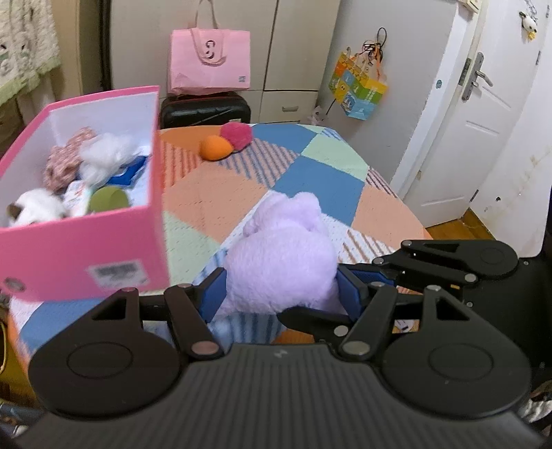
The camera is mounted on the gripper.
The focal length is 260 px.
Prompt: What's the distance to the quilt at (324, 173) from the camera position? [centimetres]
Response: 42.5 cm

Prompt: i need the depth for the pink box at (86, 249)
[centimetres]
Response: 15.3 cm

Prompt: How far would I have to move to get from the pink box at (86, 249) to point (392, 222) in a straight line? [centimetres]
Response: 37.9 cm

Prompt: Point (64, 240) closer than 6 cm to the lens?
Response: nope

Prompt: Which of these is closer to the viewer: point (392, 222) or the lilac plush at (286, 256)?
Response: the lilac plush at (286, 256)

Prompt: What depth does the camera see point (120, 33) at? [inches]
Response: 26.2 in

